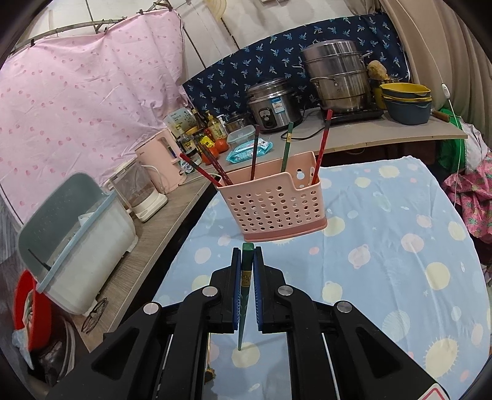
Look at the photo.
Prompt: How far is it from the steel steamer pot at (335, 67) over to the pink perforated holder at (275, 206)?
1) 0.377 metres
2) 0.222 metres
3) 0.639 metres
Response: 3

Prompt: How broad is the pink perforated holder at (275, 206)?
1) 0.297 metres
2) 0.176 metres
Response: 2

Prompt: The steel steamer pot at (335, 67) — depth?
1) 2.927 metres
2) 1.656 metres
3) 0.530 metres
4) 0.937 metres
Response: 3

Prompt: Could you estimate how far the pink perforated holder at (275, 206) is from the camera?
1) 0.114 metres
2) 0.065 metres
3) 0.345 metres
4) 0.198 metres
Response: 3

